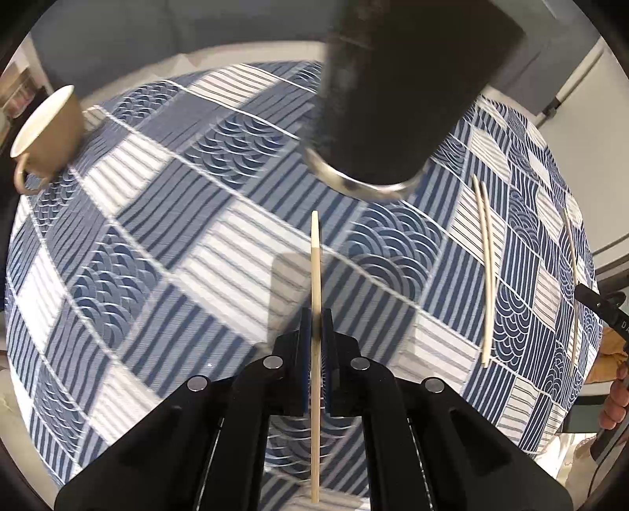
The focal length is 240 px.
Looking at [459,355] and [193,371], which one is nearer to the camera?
[193,371]

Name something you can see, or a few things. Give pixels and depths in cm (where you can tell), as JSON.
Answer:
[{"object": "black utensil cup", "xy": [401, 90], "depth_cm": 9.6}, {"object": "pale wooden chopstick", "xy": [315, 251], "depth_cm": 13.9}, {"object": "tan mug", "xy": [47, 133]}]

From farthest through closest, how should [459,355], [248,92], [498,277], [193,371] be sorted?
[248,92] → [498,277] → [459,355] → [193,371]

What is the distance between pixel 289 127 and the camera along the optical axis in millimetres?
192

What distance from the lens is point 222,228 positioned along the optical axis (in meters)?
0.153

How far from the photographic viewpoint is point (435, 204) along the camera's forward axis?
7.56 inches

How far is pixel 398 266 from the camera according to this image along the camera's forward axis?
166mm

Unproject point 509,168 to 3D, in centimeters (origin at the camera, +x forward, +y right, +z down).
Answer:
(24.5, 28.1, -12.6)

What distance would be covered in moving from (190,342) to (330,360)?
3.69 inches

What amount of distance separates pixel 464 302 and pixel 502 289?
0.197ft

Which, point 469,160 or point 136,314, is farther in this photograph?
point 469,160

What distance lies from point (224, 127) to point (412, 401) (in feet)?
0.749

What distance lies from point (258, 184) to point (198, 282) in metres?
0.081

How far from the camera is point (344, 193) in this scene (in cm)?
17.9

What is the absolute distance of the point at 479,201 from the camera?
0.206m

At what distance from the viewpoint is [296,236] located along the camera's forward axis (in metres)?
0.160

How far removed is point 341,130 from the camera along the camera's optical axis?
13.8cm

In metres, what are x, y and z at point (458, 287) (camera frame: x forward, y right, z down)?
(0.170, 0.117, 0.026)
